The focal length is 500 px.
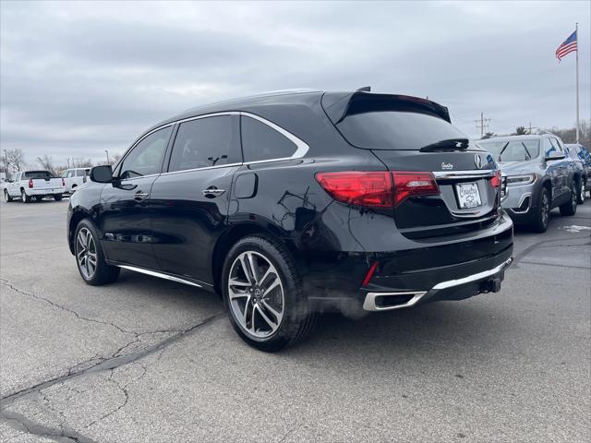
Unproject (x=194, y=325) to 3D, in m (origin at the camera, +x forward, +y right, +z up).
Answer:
(4.16, -0.84, -0.86)

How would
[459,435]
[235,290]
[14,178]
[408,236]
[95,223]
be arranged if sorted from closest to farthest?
[459,435] < [408,236] < [235,290] < [95,223] < [14,178]

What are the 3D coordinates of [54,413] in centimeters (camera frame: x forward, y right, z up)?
(275, -132, -106)

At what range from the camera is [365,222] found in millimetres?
2926

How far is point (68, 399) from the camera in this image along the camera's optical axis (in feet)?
9.59

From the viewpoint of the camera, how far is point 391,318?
13.6 feet

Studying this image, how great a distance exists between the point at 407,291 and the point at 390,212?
47 centimetres

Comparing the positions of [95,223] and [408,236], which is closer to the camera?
[408,236]

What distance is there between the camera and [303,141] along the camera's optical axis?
3.33 m

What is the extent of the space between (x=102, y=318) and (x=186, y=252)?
107 cm

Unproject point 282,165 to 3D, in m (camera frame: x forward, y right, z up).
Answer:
(3.32, -0.09, 0.37)

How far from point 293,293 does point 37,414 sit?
5.20 feet

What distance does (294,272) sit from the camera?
125 inches

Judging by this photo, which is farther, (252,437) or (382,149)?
(382,149)

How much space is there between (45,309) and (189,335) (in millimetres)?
1732

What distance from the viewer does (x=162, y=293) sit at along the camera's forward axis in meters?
5.19

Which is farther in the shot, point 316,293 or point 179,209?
point 179,209

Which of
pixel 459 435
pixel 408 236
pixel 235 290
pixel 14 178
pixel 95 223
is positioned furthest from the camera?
pixel 14 178

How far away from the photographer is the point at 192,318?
14.2 ft

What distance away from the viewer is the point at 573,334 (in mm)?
3768

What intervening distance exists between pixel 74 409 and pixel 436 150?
2.66 m

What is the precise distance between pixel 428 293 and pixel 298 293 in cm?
79

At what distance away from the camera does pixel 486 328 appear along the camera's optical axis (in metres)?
3.93
